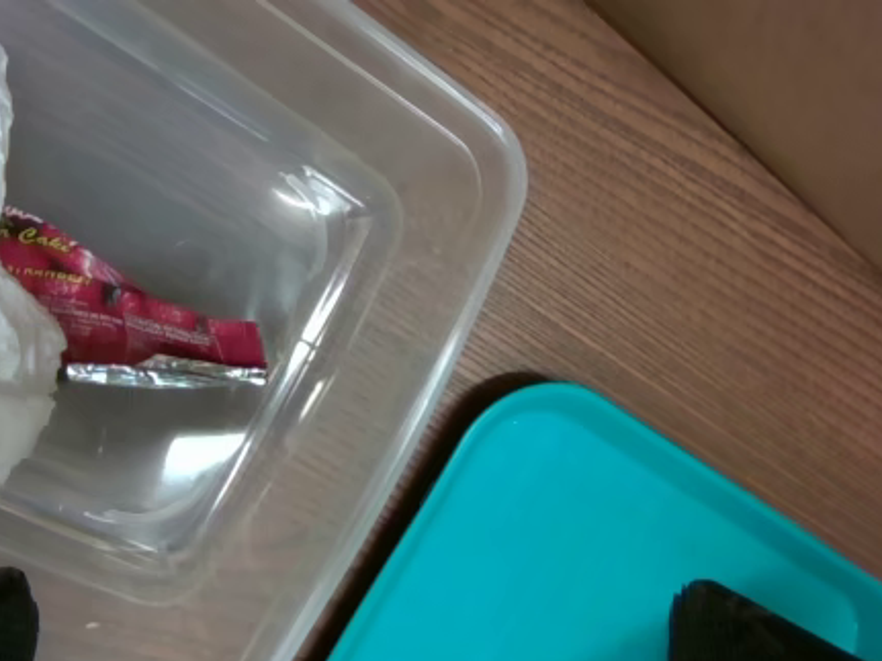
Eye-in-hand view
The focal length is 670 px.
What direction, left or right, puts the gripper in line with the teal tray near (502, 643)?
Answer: right
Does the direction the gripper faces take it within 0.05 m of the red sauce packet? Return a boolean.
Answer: false
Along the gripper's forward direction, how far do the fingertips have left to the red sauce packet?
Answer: approximately 0.128 m
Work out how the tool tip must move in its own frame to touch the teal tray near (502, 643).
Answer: 0.069 m right, then 0.179 m down, then 0.152 m forward
